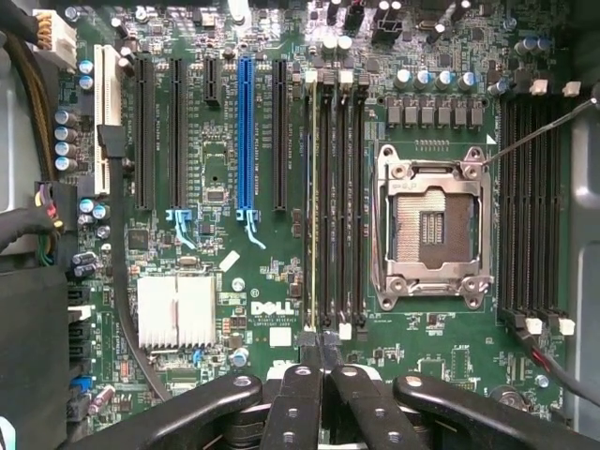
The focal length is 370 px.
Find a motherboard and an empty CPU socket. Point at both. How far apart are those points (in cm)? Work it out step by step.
Motherboard: at (225, 169), depth ~ 22.7 cm
Empty CPU socket: at (430, 231), depth ~ 23.1 cm
Gap in the image plane ~ 13.3 cm
Depth gap = 23.1 - 22.7 = 0.4 cm
Distance = sqrt(gap in the image plane**2 + depth gap**2) = sqrt(13.3**2 + 0.4**2) = 13.3 cm
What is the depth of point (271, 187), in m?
0.23
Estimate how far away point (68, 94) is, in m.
0.22
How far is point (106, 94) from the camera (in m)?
0.21
